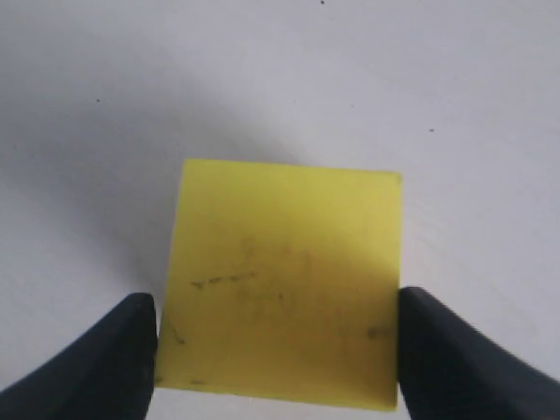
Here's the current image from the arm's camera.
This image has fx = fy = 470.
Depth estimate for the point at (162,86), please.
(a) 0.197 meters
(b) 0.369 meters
(a)
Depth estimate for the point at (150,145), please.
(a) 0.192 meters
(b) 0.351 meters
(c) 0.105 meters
(a)
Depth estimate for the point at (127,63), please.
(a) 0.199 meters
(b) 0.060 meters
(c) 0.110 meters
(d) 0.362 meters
(a)
